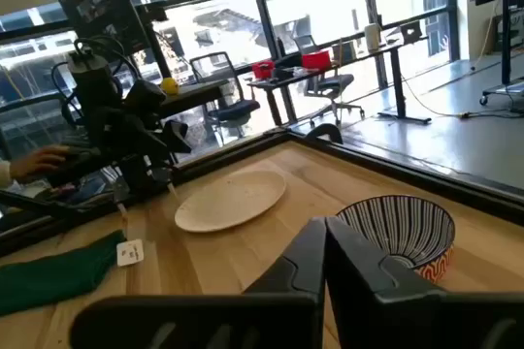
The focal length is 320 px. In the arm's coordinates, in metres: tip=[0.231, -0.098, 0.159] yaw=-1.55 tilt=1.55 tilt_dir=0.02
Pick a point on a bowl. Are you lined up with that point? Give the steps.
Bowl: pixel (404, 223)
Where the gripper would land if it went straight down: below the picture
Offset right in the picture ≈ 0.078 m
Offset up in the picture ≈ 0.211 m
Picture right, in the arm's axes = (cos(yaw), sin(yaw)) = (cos(-1.55), sin(-1.55)) = (0.021, -1.000)
Picture up, in the arm's axes = (-sin(yaw), cos(yaw)) = (1.000, 0.021)
Move = offset right × picture right + offset up × picture up = 0.078 × (0.021, -1.000) + 0.211 × (1.000, 0.021) = (0.213, -0.074) m
Target = tip + move = (0.231, -0.098) + (0.213, -0.074) = (0.444, -0.172) m
Length of the move = √(0.213² + (-0.074)²) = 0.225 m
Lined up (within 0.02 m)? 0.225 ≥ 0.02, so no
